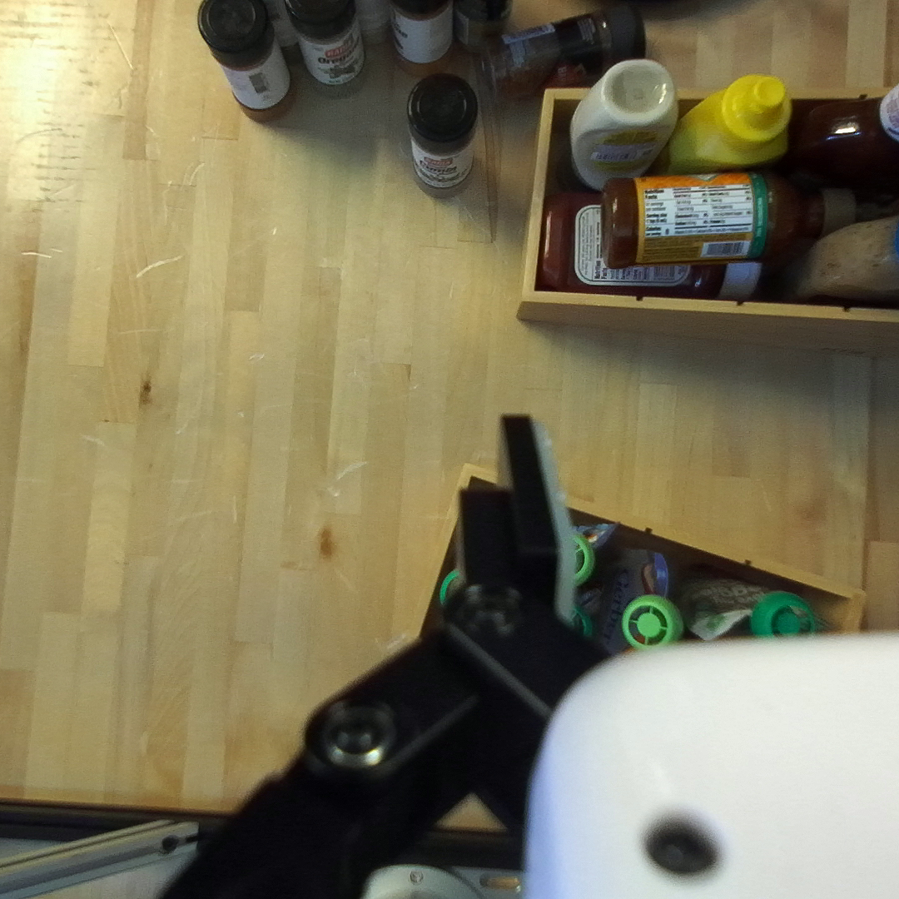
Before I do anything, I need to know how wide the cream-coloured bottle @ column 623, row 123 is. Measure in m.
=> Approx. 0.056m.
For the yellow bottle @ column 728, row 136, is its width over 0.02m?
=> Yep.
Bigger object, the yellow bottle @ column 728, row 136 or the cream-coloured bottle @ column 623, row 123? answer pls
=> The cream-coloured bottle.
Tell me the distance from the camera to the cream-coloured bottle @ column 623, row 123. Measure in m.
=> Approx. 0.505m.
